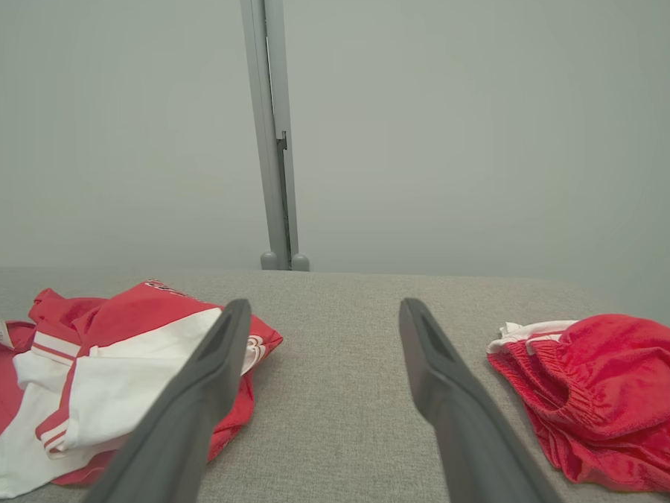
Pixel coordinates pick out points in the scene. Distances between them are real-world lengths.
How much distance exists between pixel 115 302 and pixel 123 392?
0.09 metres

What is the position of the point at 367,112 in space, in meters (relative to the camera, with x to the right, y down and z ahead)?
(0.057, -0.250, 0.685)

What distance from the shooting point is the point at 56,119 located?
29.08 inches

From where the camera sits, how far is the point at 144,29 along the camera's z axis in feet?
2.16

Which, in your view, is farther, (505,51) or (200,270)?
(505,51)

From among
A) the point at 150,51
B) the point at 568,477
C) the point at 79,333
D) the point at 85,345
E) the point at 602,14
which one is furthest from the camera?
the point at 150,51

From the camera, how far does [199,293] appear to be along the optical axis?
444mm

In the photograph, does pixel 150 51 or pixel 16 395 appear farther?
pixel 150 51

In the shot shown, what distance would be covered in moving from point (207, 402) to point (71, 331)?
0.30 m

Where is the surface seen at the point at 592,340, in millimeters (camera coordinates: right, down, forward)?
(211, 73, 303)

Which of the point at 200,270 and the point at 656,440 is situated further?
the point at 200,270

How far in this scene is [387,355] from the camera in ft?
1.11

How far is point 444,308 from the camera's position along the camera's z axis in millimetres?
416

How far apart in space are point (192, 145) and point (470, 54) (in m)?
0.54

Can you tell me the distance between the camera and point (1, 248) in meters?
0.89

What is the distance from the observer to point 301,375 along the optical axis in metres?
0.31

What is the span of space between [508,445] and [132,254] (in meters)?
0.96

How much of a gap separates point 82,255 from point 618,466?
3.450ft

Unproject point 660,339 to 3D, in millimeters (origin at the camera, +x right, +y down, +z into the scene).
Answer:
(256, 69, 288)

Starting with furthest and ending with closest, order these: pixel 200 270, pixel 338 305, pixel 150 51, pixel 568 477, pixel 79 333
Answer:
pixel 150 51, pixel 200 270, pixel 338 305, pixel 79 333, pixel 568 477

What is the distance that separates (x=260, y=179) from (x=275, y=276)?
1.107 ft

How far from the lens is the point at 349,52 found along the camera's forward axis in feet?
2.12

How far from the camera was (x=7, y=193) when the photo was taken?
0.82 metres
